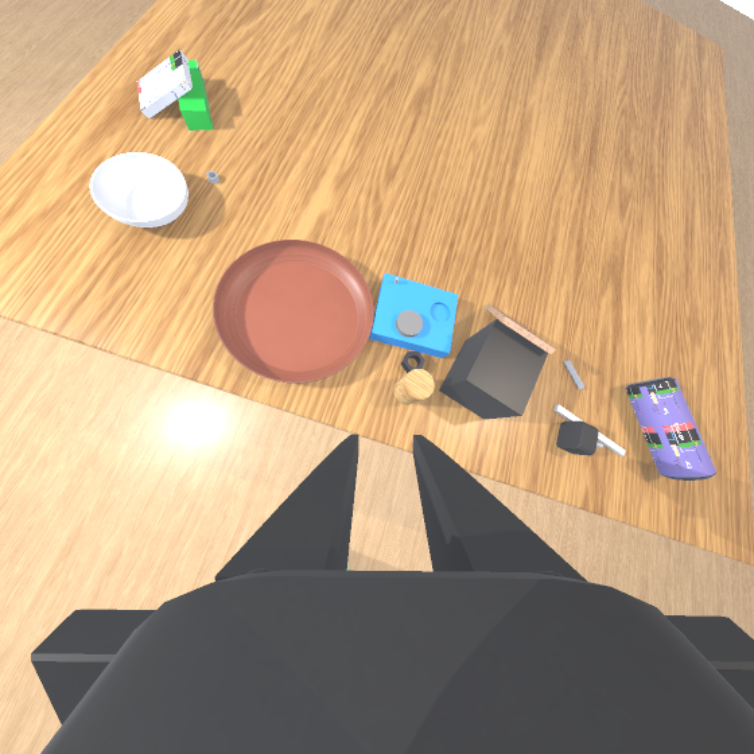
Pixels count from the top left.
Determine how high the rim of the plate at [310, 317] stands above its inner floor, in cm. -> 2.1
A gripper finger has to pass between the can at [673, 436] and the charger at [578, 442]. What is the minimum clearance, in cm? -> 8.7
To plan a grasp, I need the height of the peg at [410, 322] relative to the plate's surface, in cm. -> 0.8
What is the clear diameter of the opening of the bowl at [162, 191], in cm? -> 9.2
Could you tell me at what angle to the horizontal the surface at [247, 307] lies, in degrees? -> 0
